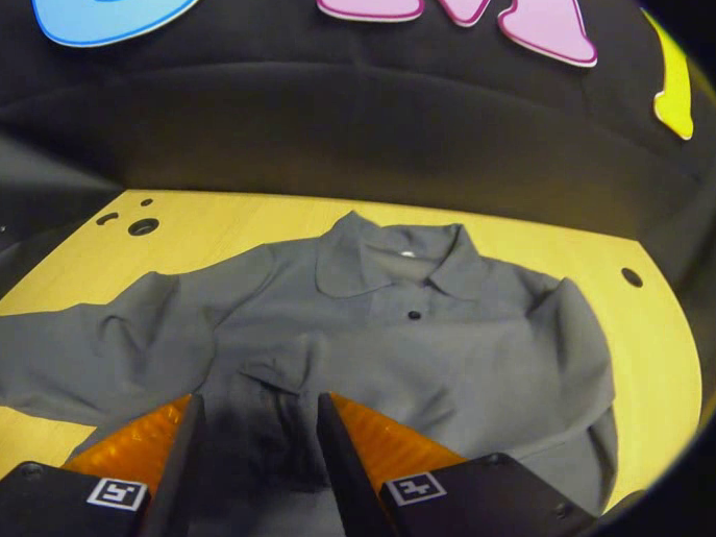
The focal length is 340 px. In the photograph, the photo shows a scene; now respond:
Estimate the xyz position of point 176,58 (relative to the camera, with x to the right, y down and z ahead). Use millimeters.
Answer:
(-199, -301, 293)

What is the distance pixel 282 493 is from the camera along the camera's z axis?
0.19 meters

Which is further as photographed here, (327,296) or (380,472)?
(327,296)

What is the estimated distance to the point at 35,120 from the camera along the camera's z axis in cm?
30.4

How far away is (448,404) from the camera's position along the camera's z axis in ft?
0.89

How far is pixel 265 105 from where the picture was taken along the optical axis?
37.6cm

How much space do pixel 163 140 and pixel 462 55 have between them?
17.48 inches

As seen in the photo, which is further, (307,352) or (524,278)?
(524,278)

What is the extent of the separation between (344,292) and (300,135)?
0.25 m

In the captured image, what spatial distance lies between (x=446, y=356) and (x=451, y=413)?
0.07 metres

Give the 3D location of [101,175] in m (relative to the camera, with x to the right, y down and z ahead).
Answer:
(-0.455, -0.199, 0.455)

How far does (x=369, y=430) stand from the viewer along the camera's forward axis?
0.386 ft

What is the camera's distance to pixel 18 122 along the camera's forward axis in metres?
0.29

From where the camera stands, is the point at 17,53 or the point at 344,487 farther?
the point at 17,53

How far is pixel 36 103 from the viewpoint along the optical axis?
280 mm

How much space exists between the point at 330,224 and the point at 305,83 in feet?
0.75

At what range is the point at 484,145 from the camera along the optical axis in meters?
0.42

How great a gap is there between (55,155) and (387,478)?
67.7 cm

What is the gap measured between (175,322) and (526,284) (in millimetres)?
434

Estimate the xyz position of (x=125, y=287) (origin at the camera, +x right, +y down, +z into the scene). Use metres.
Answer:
(-0.293, 0.031, 0.351)

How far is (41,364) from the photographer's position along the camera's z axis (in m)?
0.21
